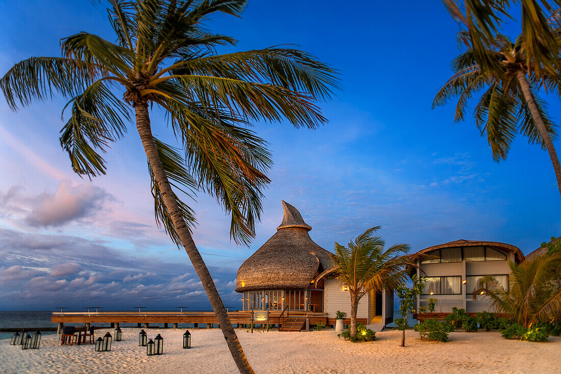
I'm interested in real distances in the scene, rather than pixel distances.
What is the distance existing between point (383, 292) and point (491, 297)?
5132mm

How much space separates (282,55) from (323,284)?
21.9m

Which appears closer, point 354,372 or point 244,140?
point 244,140

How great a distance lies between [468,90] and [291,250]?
18.8m

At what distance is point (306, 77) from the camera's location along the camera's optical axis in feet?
17.6

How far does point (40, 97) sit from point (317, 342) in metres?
13.6

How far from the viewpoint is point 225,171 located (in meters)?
6.20

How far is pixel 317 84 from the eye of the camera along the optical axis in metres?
5.39

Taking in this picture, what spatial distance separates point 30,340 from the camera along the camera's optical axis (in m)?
18.8

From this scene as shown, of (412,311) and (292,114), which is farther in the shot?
(412,311)

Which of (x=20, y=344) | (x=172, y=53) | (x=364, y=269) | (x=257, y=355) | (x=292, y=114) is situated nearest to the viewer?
(x=292, y=114)

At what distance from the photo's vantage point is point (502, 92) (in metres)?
12.7

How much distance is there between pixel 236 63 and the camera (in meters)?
5.42

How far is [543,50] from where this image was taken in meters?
2.49

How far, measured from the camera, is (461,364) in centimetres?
1045

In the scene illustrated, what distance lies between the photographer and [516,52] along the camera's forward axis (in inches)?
439

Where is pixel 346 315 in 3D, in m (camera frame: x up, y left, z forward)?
(-7.41, -3.79, 22.11)

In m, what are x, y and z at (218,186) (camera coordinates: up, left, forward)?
(0.01, 1.11, 6.85)

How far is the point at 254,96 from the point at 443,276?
18.8 meters

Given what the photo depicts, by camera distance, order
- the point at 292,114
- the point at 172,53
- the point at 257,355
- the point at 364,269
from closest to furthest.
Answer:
the point at 292,114, the point at 172,53, the point at 257,355, the point at 364,269

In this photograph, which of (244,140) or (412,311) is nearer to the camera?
(244,140)

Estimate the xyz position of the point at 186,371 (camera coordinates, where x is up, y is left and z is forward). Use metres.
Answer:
(-5.27, 2.69, 10.91)

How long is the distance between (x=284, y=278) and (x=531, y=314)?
54.4ft
